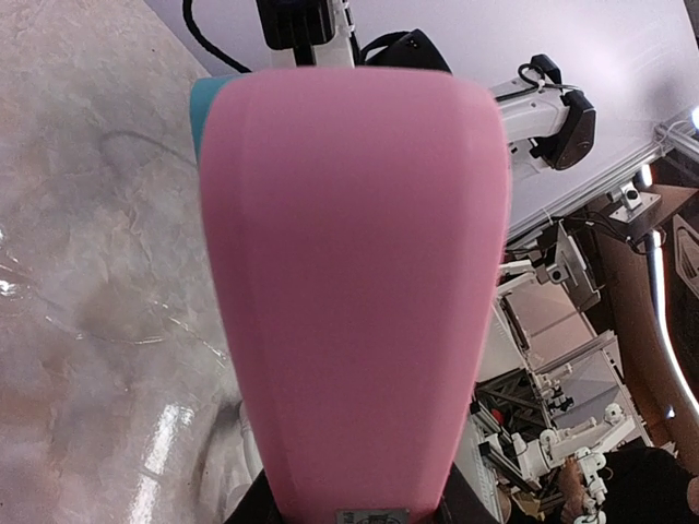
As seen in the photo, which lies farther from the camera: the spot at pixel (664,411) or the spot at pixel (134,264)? the spot at pixel (664,411)
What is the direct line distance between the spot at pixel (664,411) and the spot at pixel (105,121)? 542.1 cm
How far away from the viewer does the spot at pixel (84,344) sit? 19.3 cm
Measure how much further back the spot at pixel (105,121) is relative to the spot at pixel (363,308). 25.1 cm
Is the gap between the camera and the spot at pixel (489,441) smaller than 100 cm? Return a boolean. true
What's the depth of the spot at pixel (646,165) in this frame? 69.0 cm
